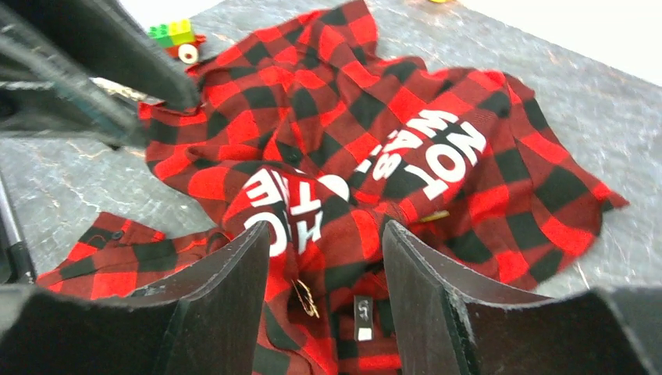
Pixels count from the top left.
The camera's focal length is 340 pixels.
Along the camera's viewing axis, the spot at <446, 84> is 40.3 centimetres out.
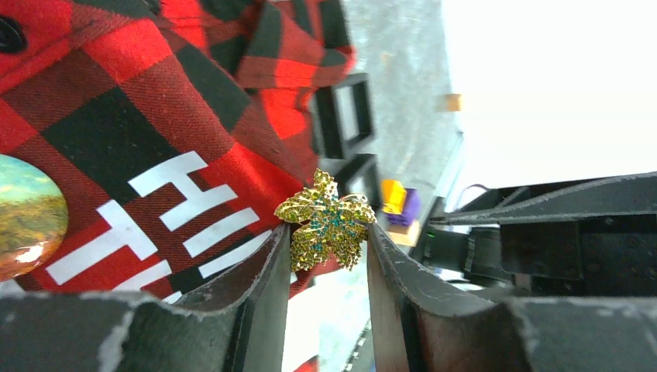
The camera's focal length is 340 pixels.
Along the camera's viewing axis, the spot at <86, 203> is 13.7 centimetres out.
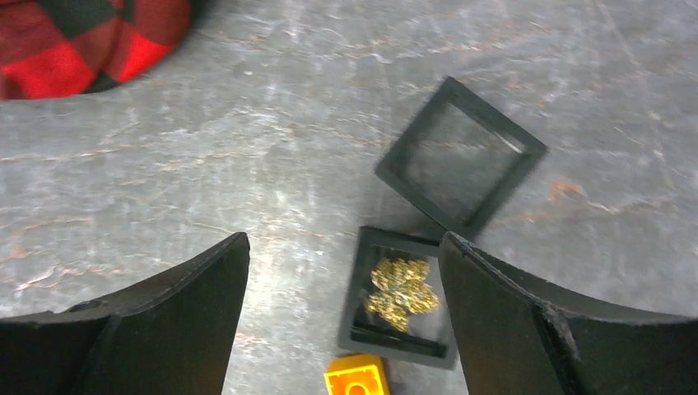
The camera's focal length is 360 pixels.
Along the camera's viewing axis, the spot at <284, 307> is 23.7 centimetres out.
